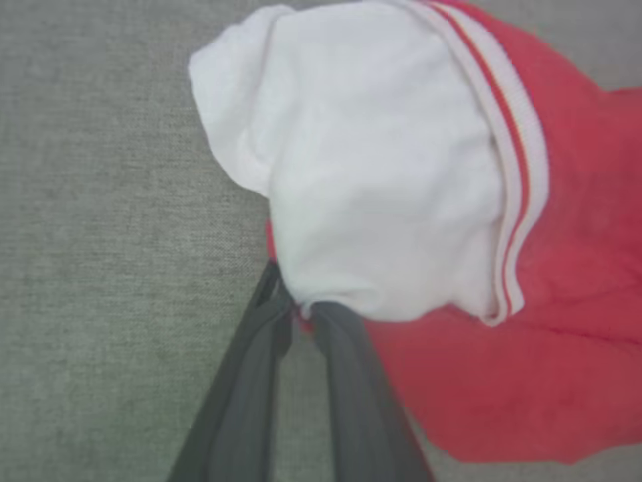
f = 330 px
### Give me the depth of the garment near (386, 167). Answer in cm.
8.6 centimeters

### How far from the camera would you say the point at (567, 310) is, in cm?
12.4 centimeters

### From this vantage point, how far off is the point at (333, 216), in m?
0.087 meters

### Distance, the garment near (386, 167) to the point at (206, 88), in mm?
59 millimeters

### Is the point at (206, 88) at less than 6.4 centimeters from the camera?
No

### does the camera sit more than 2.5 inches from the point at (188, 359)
Yes

